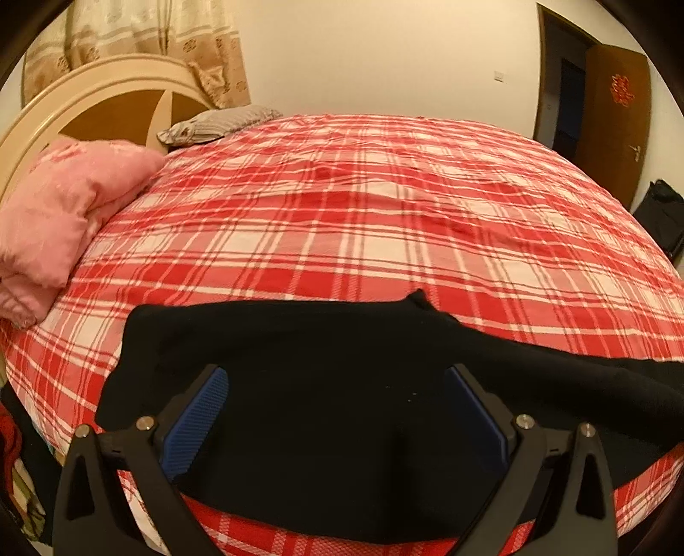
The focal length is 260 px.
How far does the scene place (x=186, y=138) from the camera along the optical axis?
832 millimetres

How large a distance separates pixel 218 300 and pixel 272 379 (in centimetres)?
10.9

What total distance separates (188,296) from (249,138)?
739mm

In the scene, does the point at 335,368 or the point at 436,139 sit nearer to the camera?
the point at 335,368

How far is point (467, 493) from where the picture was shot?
0.311 ft

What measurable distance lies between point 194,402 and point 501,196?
52.5cm

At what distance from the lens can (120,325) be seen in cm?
21.2

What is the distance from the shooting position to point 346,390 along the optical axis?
0.155 meters

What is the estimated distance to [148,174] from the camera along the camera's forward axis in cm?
50.6

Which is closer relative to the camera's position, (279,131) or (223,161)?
(223,161)

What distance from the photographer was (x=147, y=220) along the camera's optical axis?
376 mm

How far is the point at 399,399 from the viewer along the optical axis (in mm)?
149

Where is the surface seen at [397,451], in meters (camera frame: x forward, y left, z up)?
(0.128, -0.037, -0.092)

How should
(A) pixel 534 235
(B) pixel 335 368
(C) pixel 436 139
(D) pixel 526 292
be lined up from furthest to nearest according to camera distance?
(C) pixel 436 139 > (A) pixel 534 235 > (D) pixel 526 292 > (B) pixel 335 368

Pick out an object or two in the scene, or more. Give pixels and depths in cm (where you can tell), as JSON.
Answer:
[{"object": "black bag", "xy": [660, 209]}, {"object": "wooden door", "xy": [615, 119]}, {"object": "cream headboard", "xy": [85, 98]}, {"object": "red plaid sheet", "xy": [364, 205], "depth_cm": 34.0}, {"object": "grey pillow", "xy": [218, 122], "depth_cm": 87.9}, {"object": "curtain", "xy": [149, 38]}]

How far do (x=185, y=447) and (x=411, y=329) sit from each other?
15.0 centimetres

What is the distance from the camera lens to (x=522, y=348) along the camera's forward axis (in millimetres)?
152

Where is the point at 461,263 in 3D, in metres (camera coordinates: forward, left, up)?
(0.253, -0.135, 0.030)
